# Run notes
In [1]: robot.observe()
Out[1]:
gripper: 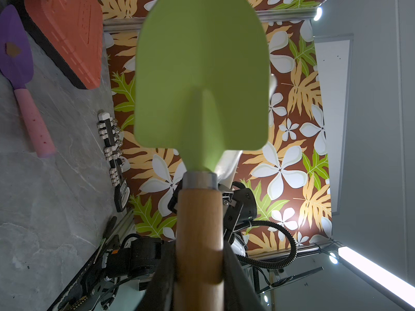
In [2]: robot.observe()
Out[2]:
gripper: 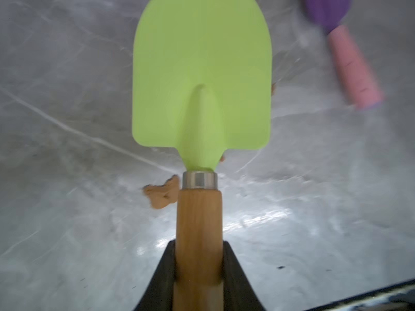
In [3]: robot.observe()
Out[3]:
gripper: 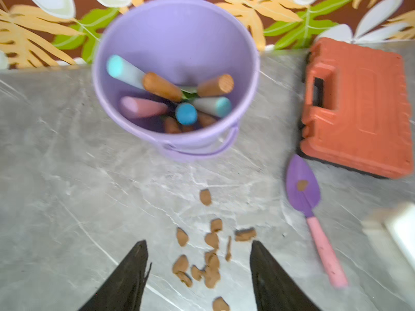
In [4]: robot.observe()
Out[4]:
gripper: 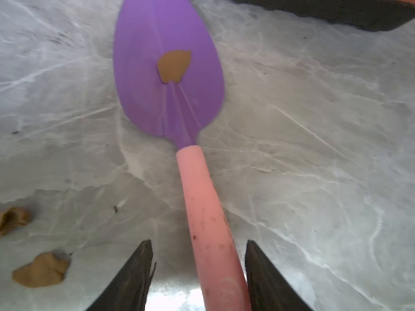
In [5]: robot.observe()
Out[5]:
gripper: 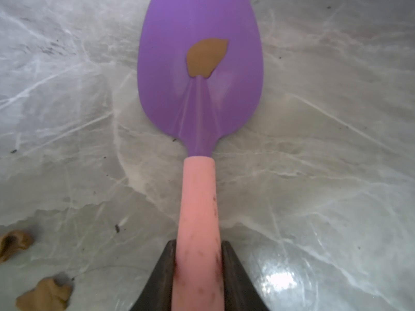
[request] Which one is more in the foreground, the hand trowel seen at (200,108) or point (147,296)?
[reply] point (147,296)
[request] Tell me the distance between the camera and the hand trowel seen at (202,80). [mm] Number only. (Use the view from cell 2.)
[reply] 94
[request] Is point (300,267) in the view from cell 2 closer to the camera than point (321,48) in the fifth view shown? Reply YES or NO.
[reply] NO.
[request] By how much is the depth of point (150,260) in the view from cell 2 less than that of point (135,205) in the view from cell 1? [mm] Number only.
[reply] 538
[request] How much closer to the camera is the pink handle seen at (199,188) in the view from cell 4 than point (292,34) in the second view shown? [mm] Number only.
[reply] 138
